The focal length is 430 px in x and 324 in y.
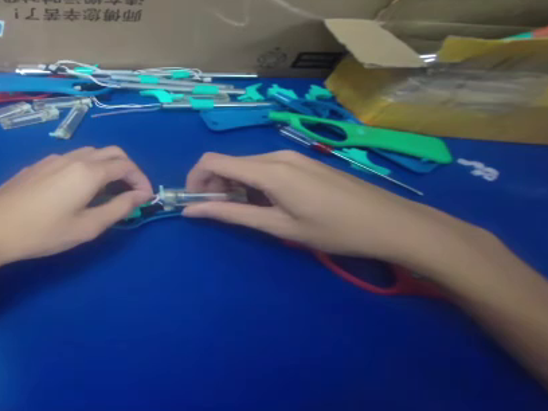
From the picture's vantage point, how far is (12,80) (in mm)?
377

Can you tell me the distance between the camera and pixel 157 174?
14.61 inches

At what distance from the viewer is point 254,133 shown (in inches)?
17.57

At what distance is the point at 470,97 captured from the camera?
472 millimetres

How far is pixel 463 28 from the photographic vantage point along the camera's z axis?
1.720 ft

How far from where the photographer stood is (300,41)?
0.480m

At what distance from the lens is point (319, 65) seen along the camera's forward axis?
1.732 feet

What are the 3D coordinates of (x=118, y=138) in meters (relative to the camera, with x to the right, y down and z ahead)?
(-0.125, -0.071, 0.382)

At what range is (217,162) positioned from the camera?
0.302 m

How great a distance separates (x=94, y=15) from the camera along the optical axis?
1.176ft

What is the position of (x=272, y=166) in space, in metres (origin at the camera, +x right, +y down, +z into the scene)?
(0.002, -0.031, 0.302)

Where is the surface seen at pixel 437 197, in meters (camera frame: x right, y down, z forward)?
(0.120, -0.015, 0.463)

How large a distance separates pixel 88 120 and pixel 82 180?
6.41 inches
